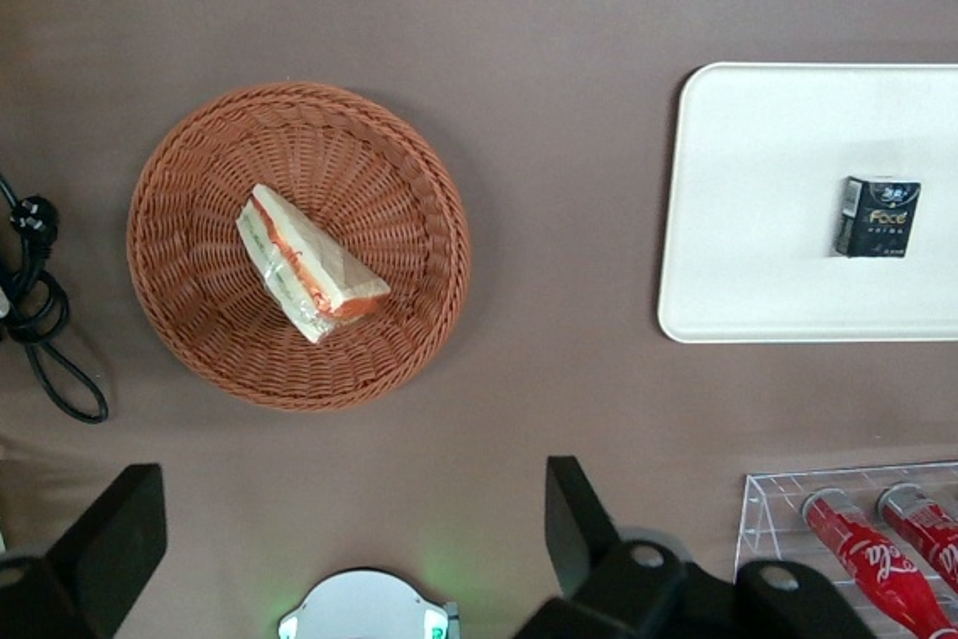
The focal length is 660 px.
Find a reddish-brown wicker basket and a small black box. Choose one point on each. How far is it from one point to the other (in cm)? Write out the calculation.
Reddish-brown wicker basket: at (359, 171), depth ≈ 57.9 cm
Small black box: at (877, 205), depth ≈ 58.9 cm
Offset across the image ≈ 46.8 cm
Depth offset = 58.9 - 57.9 = 1.0 cm
Total distance = √(offset across the image² + depth offset²) = √(46.8² + 1.0²) = 46.8 cm
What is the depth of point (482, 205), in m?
0.606
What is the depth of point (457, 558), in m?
0.718
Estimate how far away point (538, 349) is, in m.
0.649
